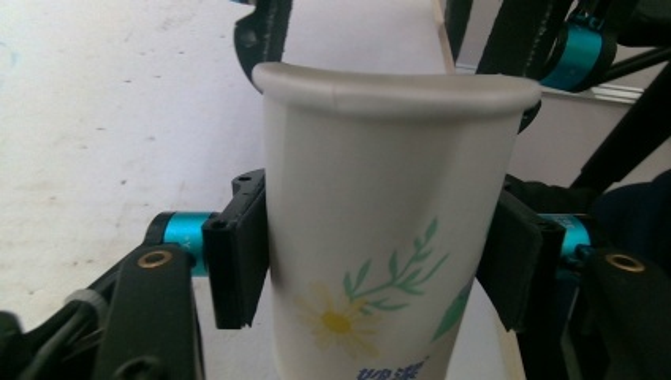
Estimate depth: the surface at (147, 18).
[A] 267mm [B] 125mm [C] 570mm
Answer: A
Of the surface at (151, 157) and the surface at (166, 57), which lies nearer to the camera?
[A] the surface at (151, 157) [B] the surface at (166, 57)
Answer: A
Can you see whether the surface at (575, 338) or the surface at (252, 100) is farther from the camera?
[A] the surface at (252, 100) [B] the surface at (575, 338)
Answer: A
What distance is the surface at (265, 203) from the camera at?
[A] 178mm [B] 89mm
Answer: B
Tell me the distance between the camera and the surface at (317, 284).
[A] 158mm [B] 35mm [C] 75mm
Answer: C
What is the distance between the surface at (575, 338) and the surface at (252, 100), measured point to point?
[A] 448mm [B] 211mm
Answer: B
